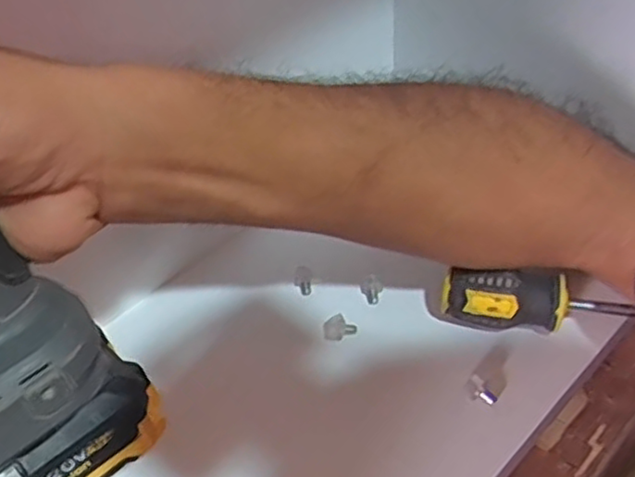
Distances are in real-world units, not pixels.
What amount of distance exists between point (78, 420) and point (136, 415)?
21mm

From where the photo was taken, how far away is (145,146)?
8.71 inches

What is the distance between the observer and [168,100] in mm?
222

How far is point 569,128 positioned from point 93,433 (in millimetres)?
229

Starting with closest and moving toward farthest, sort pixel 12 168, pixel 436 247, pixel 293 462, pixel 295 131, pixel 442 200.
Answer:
pixel 12 168 < pixel 295 131 < pixel 442 200 < pixel 436 247 < pixel 293 462

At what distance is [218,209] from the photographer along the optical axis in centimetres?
25.2

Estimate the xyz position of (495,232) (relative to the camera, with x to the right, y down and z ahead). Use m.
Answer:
(0.077, -0.003, 0.294)

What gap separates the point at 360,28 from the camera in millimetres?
470

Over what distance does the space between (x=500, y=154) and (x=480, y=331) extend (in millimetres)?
109

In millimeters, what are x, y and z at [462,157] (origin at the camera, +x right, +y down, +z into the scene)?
(57, -32, 269)

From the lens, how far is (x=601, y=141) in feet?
1.001

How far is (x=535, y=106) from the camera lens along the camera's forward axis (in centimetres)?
29.5

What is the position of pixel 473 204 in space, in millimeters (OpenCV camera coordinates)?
(64, -14, 279)

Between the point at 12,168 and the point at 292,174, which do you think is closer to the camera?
the point at 12,168

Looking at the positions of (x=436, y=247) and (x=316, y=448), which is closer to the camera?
(x=436, y=247)

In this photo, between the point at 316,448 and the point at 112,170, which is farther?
the point at 316,448

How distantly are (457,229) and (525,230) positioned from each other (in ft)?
0.105

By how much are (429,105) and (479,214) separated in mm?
50

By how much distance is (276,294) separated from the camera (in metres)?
0.380

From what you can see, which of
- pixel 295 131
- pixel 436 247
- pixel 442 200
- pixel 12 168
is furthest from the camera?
pixel 436 247

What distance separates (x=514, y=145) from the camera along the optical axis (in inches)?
11.15

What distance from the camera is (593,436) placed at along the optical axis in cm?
34.6
